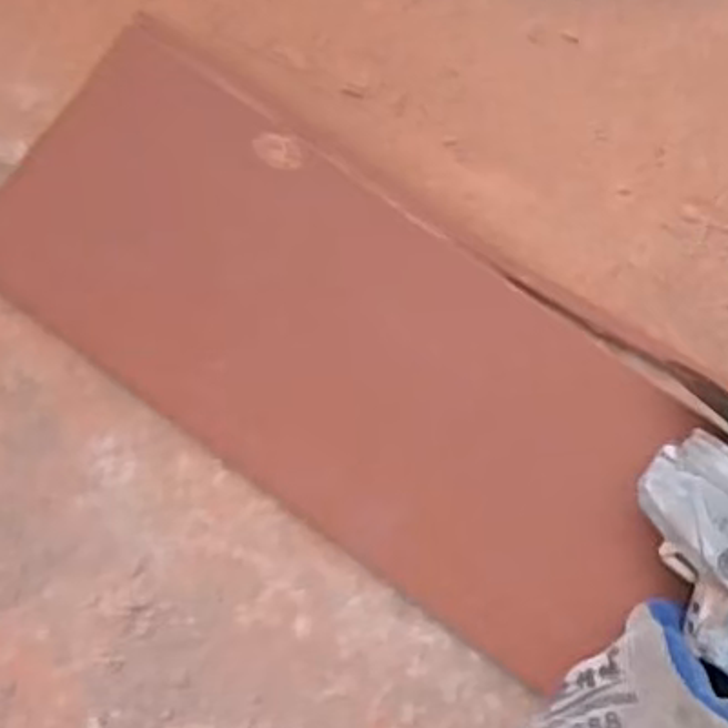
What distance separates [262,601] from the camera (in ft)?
1.737

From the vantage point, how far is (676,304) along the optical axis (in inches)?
19.76

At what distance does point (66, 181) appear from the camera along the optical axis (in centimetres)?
54.3

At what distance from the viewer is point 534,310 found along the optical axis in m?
0.508

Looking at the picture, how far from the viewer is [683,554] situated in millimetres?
422

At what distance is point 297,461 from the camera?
526 mm

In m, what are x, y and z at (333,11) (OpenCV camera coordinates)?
(-0.014, -0.170, 0.546)

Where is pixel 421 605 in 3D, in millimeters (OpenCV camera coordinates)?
(27, 104, 511)

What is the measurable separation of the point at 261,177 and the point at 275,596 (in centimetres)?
18.8

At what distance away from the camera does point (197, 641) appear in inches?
21.07

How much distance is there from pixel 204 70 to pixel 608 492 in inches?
10.66

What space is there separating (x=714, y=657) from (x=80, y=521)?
0.965 ft

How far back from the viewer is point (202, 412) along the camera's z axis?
0.537 metres

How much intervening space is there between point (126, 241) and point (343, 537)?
0.545ft

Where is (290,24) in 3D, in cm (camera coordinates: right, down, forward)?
(-3.5, -16.4, 54.8)

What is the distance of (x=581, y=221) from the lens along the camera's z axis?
0.514 meters
